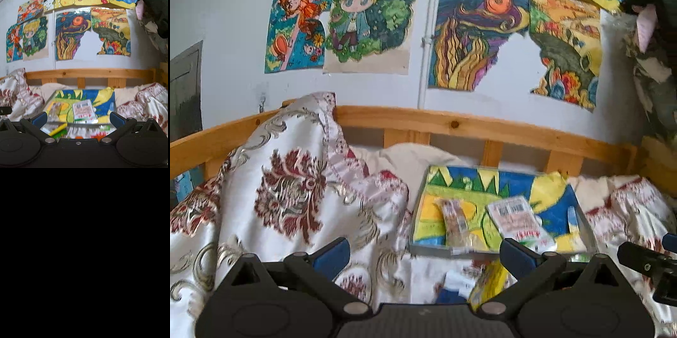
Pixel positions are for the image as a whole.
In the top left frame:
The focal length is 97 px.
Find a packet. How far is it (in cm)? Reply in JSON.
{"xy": [83, 109], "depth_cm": 45.4}
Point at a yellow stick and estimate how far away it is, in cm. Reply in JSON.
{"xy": [58, 129], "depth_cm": 31.9}
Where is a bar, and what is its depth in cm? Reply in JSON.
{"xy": [55, 109], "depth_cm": 42.7}
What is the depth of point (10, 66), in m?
0.757
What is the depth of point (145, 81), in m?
0.533
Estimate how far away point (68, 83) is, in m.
0.642
